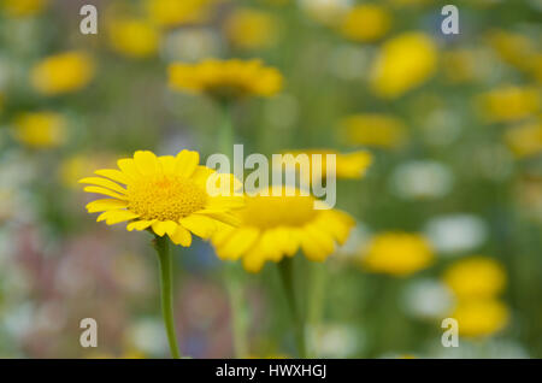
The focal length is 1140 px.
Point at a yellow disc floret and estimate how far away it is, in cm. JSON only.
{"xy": [165, 198], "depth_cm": 27.2}
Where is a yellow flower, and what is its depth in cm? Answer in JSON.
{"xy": [161, 196], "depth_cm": 27.1}
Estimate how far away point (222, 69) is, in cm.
38.8
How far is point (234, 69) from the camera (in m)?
0.386
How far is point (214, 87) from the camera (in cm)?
39.5
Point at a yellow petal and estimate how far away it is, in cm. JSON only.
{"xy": [104, 183], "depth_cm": 27.4}
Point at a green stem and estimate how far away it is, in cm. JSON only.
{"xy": [166, 290], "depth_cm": 28.0}
